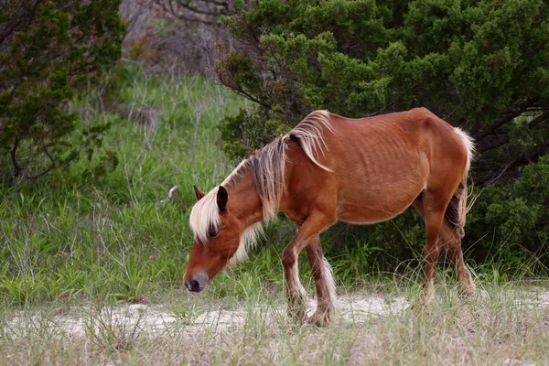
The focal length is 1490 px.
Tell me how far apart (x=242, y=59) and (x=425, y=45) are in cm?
183

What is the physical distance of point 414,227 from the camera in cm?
1342

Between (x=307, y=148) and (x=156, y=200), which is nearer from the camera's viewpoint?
(x=307, y=148)

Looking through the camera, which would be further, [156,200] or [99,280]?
[156,200]

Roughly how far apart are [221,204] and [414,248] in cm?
396

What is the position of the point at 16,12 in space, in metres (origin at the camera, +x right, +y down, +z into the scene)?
(-2.76, -1.82, 15.87)

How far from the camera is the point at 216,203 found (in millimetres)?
10125

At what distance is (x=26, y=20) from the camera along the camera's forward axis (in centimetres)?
1608

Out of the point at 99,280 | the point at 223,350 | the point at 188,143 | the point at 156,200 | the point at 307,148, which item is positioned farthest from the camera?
the point at 188,143

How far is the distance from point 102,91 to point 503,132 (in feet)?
29.5

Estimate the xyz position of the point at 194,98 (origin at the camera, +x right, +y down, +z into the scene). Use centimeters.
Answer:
(-130, -137, 2412)

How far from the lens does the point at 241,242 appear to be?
10555 mm

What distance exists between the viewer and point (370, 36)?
14.1 metres

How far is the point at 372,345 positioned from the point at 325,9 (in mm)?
5369

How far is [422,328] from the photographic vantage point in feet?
29.1

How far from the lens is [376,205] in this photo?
1117 cm

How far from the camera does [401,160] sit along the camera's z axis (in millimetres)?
11391

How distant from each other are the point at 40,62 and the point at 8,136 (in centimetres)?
100

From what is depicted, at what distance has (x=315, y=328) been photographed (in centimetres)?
1027

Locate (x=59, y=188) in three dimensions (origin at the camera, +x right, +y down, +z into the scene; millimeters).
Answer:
(-2430, 67, 16781)

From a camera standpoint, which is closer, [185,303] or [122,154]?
[185,303]

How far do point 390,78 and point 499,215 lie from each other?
1.58 metres

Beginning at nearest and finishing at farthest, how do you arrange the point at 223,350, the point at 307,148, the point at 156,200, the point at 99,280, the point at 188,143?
1. the point at 223,350
2. the point at 307,148
3. the point at 99,280
4. the point at 156,200
5. the point at 188,143
